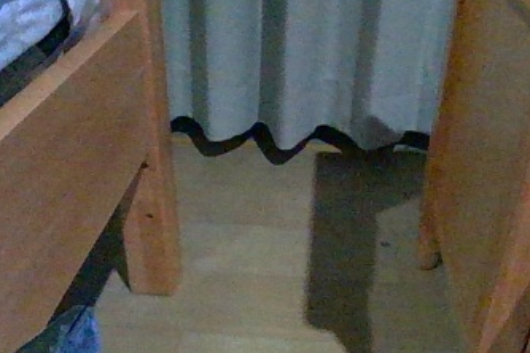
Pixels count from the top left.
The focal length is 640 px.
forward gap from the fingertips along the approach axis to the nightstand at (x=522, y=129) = 336 millimeters
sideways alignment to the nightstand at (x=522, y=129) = right 156 millimeters
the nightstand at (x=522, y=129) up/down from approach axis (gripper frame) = down 111 millimeters
